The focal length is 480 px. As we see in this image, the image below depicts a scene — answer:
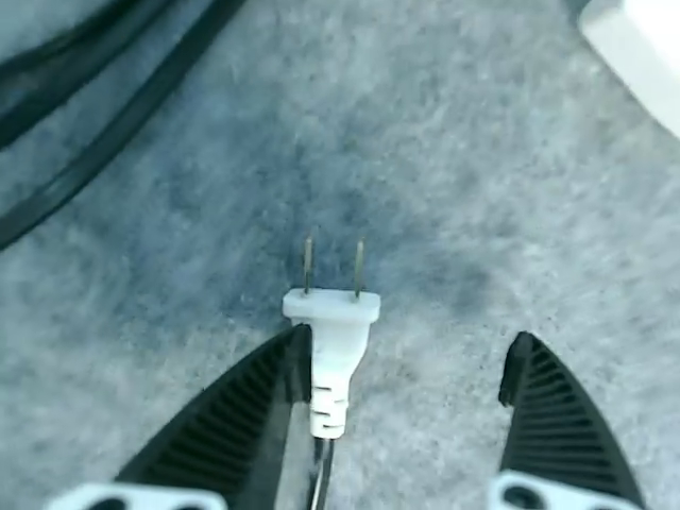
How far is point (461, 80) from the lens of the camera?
13.0 cm

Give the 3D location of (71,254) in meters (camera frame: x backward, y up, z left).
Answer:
(-0.120, 0.000, 0.070)

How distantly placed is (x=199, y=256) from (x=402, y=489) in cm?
8.8

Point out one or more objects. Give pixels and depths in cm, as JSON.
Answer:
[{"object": "plug", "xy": [332, 319], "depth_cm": 12.5}]

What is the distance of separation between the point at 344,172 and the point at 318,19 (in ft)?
0.129

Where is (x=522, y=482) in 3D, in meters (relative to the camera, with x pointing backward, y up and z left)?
(-0.075, -0.035, -0.027)

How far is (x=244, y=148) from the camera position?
0.406 feet

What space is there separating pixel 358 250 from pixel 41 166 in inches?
3.19

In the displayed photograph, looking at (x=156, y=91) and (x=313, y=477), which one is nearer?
(x=156, y=91)

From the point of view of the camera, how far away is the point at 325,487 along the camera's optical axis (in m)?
0.136

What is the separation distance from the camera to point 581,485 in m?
0.077

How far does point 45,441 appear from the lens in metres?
0.124

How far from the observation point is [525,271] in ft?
0.449

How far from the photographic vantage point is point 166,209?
12.2 centimetres

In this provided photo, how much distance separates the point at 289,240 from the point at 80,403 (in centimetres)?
6.8

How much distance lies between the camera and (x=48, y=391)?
0.403 feet

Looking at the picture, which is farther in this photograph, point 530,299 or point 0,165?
point 530,299
